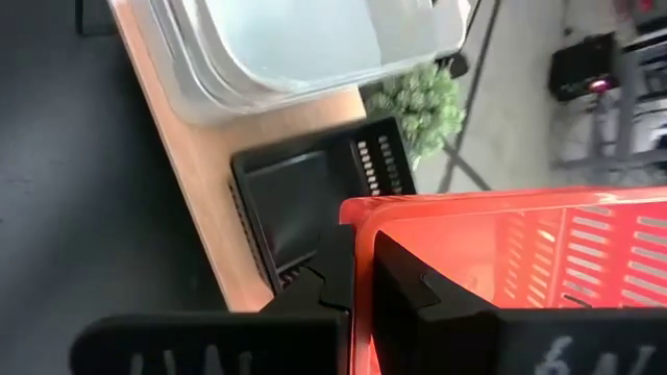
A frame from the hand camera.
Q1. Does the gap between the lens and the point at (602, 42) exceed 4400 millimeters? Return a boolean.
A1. False

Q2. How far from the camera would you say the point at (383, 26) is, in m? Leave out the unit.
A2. 0.349

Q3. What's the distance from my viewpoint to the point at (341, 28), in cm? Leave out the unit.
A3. 34.3

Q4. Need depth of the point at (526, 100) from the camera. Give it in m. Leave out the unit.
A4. 2.658

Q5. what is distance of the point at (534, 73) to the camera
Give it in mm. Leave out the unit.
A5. 2783

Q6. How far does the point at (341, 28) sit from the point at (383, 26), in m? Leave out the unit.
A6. 0.044

